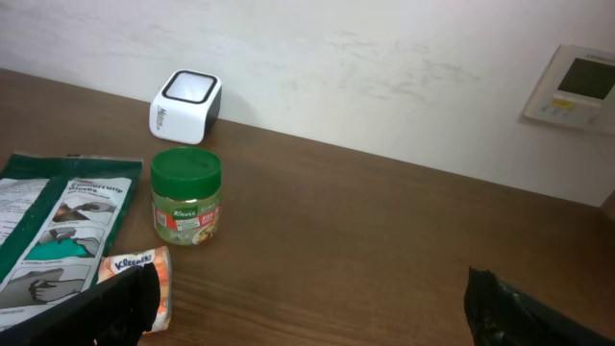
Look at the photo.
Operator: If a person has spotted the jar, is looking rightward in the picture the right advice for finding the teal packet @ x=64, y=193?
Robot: No.
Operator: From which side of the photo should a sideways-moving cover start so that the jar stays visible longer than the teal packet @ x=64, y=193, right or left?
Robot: Left.
